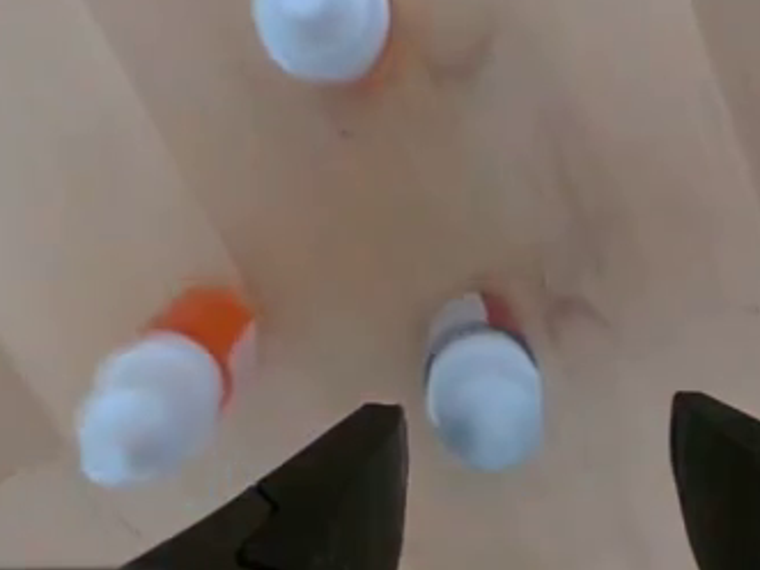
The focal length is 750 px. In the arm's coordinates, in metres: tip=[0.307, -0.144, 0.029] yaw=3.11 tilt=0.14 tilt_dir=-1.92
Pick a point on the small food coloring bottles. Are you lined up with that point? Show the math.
Small food coloring bottles: pixel (483, 394)
Where the gripper would land: (542, 419)
Offset right in the picture ≈ -0.009 m
Offset up in the picture ≈ 0.007 m
Picture right, in the arm's axes = (cos(yaw), sin(yaw)) = (cos(3.11), sin(3.11)) = (-1.000, 0.032)
Picture up, in the arm's axes = (-sin(yaw), cos(yaw)) = (-0.032, -1.000)
Move = offset right × picture right + offset up × picture up = -0.009 × (-1.000, 0.032) + 0.007 × (-0.032, -1.000) = (0.009, -0.007) m
New position = tip + move = (0.307, -0.144) + (0.009, -0.007) = (0.316, -0.151) m
Distance to move = √(0.009² + (-0.007)²) = 0.011 m
Lined up (within 0.02 m)? 0.011 < 0.02, so yes
